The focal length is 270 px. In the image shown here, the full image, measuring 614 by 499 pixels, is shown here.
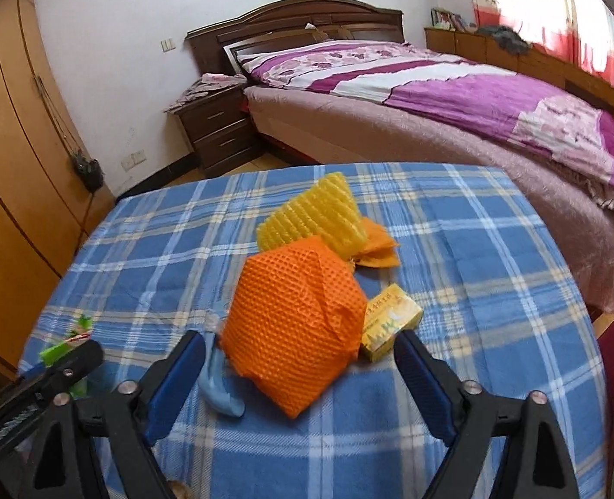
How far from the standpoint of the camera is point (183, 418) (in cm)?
12.6

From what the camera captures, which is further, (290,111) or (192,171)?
(192,171)

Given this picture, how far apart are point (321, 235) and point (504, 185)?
23.9 cm

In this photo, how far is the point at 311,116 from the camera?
38.46 inches

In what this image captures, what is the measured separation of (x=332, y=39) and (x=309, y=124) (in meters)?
1.328

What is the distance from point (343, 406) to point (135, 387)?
104 millimetres

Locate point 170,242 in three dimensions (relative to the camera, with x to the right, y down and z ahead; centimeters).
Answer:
(-14.0, -0.8, 25.0)

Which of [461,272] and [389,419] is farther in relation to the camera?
[461,272]

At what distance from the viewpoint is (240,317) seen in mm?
126

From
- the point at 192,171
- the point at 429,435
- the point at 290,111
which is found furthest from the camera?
the point at 192,171

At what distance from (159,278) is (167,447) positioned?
0.492 feet

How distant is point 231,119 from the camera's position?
4.651 ft

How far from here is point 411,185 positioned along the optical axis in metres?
0.251

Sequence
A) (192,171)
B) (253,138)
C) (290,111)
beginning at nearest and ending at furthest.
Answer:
(290,111)
(253,138)
(192,171)

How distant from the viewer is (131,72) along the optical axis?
3.736 feet

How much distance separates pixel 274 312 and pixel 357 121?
2.647 feet

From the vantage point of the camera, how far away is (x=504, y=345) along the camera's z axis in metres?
0.124

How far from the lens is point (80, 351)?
11.4 centimetres

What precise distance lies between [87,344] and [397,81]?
1087 mm

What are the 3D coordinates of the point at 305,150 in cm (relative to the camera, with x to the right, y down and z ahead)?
(-0.7, -45.8, 118.0)

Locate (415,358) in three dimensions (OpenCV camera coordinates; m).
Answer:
(0.041, 0.041, 0.088)

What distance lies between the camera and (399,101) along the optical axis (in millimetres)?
702

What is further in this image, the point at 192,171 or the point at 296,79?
the point at 192,171
